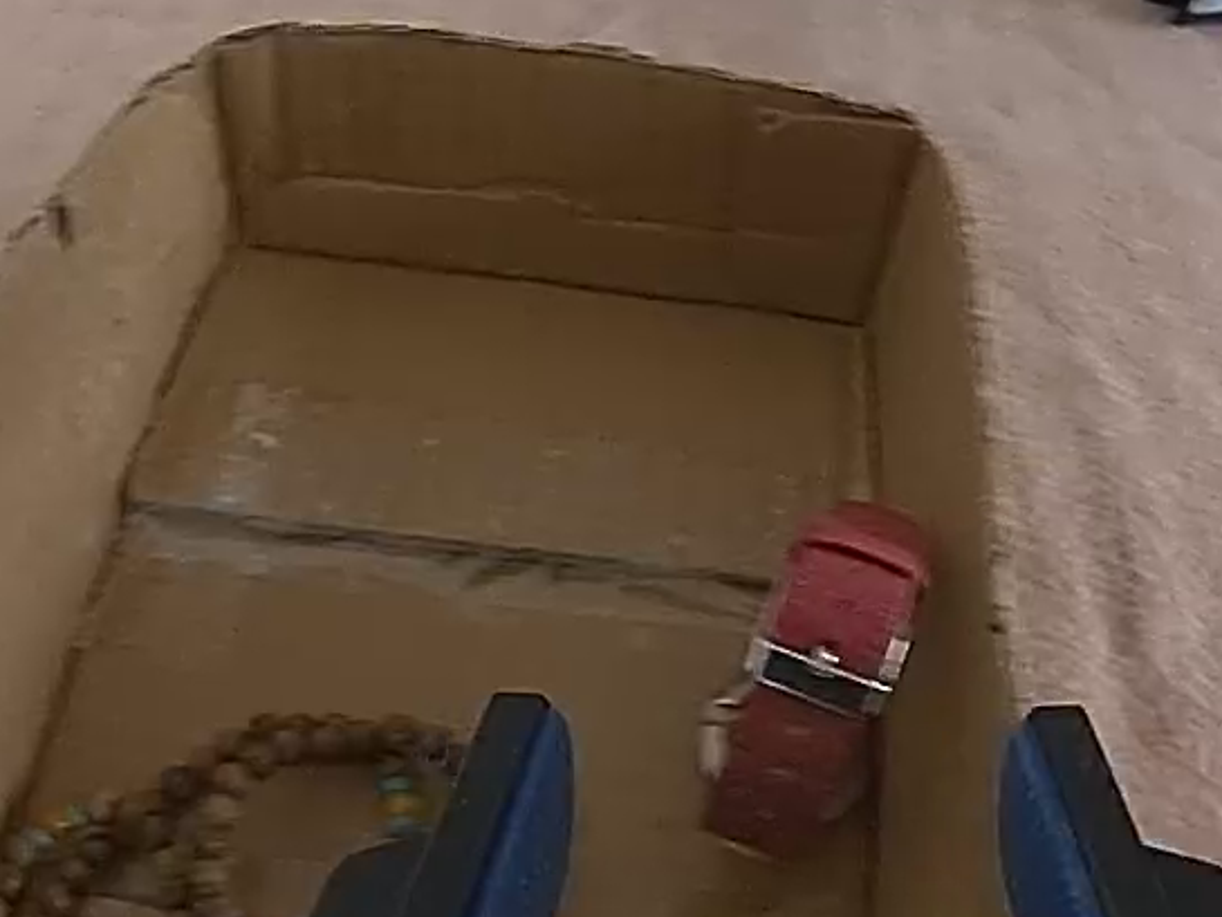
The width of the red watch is 22 mm.
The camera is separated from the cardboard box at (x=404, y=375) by 294 mm.
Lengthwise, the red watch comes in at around 58 mm.
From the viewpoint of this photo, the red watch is 201 mm away.
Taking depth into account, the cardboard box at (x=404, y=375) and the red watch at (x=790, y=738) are 136 mm apart.
